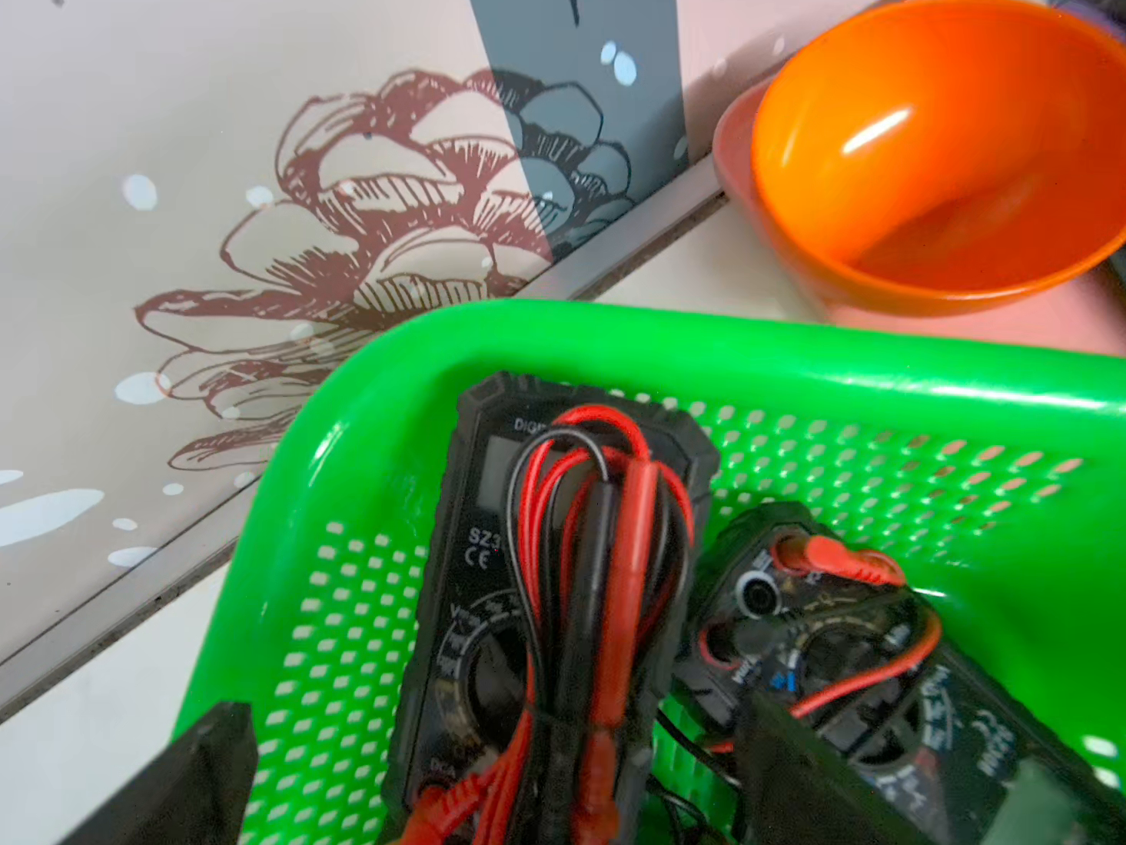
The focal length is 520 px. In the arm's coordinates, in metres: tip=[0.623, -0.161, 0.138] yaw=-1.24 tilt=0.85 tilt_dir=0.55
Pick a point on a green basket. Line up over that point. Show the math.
Green basket: pixel (1039, 475)
Going straight down, the gripper lands at: (518, 706)
Gap right in the picture: about 0.122 m
Gap up in the picture: about 0.046 m
Picture right, in the arm's axes = (cos(yaw), sin(yaw)) = (cos(-1.24), sin(-1.24)) = (0.325, -0.946)
Picture up, in the arm's axes = (-sin(yaw), cos(yaw)) = (0.946, 0.325)
Move = gap right * picture right + gap up * picture up = 0.122 * (0.325, -0.946) + 0.046 * (0.946, 0.325) = (0.083, -0.100) m
Target = tip + move = (0.623, -0.161) + (0.083, -0.100) = (0.706, -0.261) m
Length of the move = sqrt(0.083^2 + (-0.100)^2) = 0.130 m
Lined up before the move (within 0.02 m)? 0.130 >= 0.02, so no
